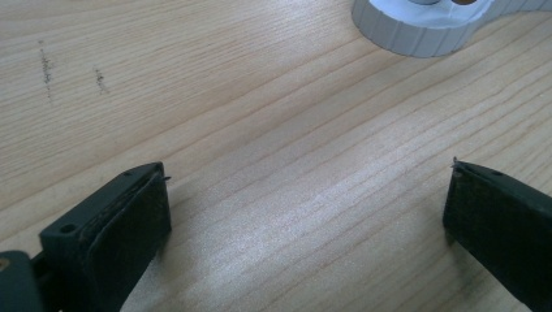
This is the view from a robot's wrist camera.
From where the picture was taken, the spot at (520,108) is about 11.5 cm away.
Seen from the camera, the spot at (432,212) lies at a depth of 9.6 cm.
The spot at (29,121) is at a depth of 11.4 cm.
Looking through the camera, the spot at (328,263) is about 8.9 cm away.
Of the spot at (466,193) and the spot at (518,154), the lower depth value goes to the spot at (466,193).
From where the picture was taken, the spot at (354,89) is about 12.0 cm away.
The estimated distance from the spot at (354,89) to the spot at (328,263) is 7.2 cm.
